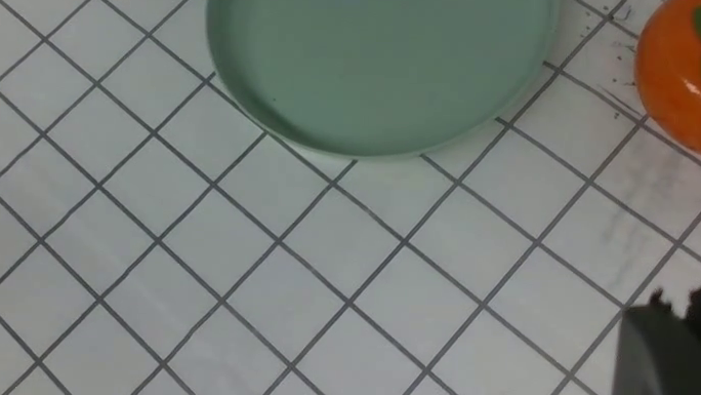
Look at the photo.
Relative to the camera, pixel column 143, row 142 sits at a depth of 49.5 cm.
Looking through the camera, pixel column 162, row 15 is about 52.5 cm away.
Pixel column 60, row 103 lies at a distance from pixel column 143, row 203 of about 8.4 cm.
